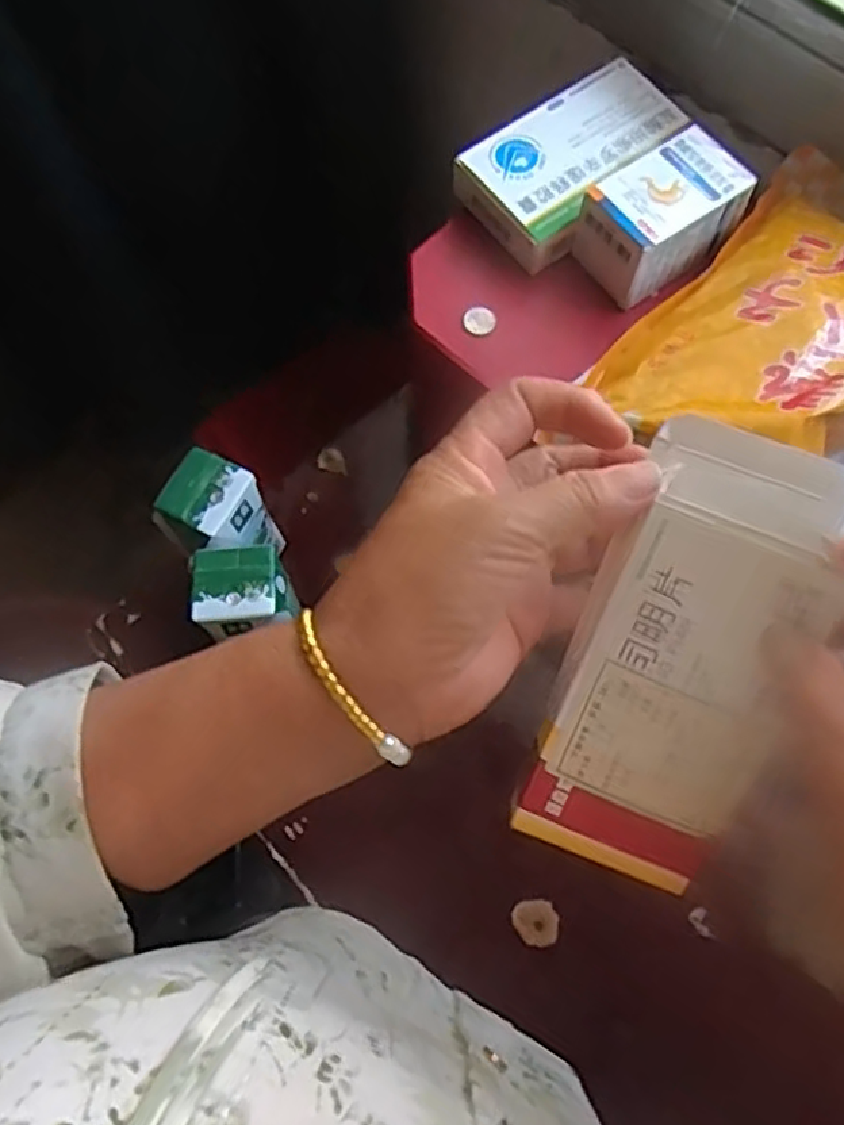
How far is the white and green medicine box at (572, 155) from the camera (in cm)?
48.8
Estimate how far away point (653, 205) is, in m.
0.440
